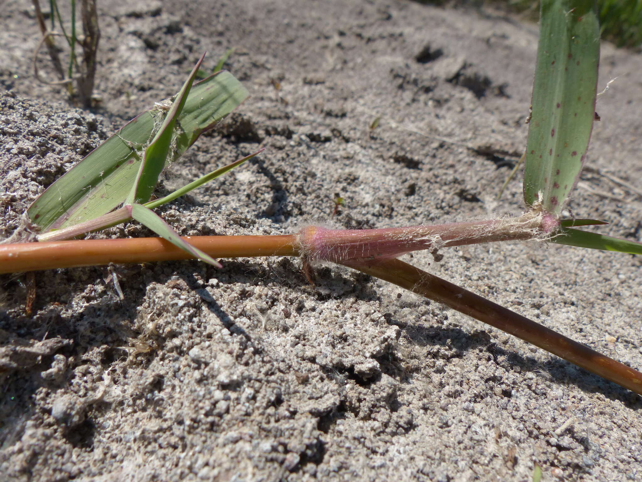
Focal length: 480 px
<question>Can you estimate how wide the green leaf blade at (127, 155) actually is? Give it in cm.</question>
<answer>0.7 centimeters</answer>
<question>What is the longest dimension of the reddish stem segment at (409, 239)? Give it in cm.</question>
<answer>3.8 centimeters</answer>
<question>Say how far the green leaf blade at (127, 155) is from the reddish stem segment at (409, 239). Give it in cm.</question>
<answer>5.0 centimeters</answer>
